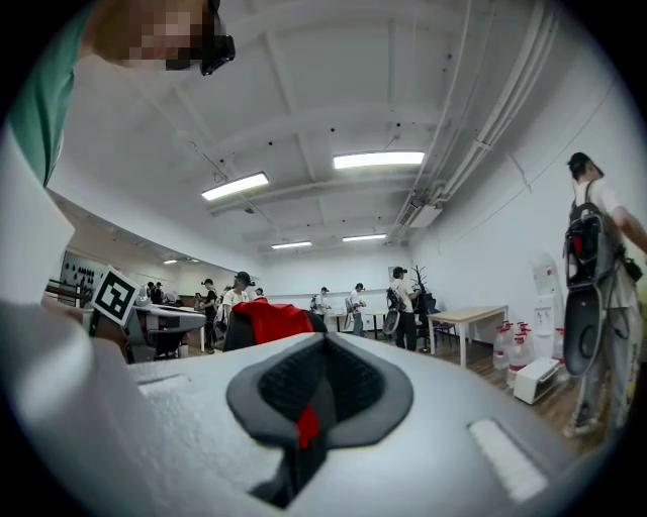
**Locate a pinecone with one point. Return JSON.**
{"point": null}

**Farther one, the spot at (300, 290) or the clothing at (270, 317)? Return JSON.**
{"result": "spot at (300, 290)"}

